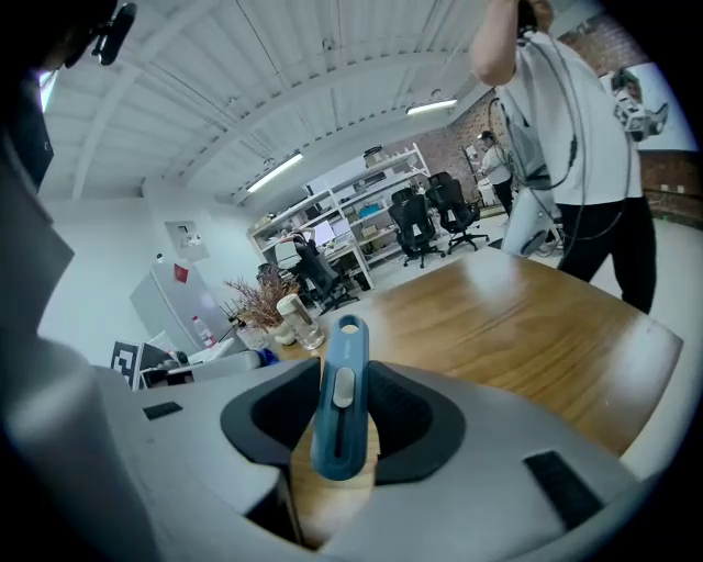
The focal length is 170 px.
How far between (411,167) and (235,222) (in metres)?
3.81

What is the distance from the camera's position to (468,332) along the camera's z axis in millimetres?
259

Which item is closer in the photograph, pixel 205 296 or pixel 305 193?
pixel 205 296

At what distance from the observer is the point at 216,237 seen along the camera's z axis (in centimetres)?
218.4

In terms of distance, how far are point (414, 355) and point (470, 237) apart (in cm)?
246.0

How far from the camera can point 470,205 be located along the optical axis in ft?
5.99

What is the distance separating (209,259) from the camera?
73.90 inches

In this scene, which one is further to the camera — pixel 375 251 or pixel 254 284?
pixel 375 251

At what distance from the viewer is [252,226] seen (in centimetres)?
312.7

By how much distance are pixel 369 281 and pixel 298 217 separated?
2.04 m

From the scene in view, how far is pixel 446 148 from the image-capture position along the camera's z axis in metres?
3.09

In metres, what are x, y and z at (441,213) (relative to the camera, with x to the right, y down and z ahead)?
(1.269, -0.916, 2.047)

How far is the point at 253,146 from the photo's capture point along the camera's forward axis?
194.5 centimetres

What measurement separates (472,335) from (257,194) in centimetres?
440.8

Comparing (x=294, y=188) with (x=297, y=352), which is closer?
(x=297, y=352)

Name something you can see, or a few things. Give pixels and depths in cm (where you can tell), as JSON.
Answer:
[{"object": "wooden table", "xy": [528, 319]}, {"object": "blue utility knife", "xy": [343, 396], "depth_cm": 8.5}]

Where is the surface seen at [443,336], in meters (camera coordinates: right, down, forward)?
(0.179, 0.109, 0.283)

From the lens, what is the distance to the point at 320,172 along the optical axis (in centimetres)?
339.3
